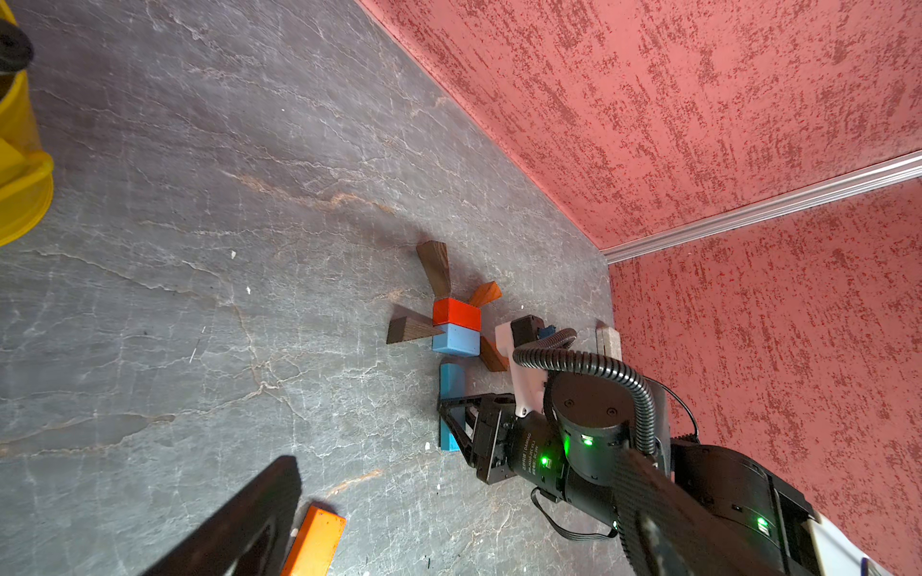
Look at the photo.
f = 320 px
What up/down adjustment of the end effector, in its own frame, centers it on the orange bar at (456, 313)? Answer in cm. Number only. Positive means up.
-11.9
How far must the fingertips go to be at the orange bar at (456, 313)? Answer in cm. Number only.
30.1
